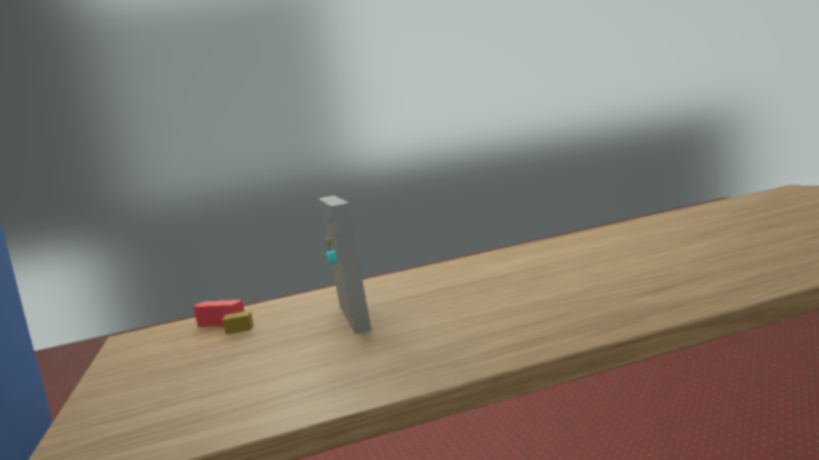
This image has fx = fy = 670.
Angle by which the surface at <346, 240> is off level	90°
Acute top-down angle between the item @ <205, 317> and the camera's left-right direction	26°
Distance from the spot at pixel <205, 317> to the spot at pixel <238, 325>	0.10 metres
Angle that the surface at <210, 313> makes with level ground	90°
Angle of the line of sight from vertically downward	82°
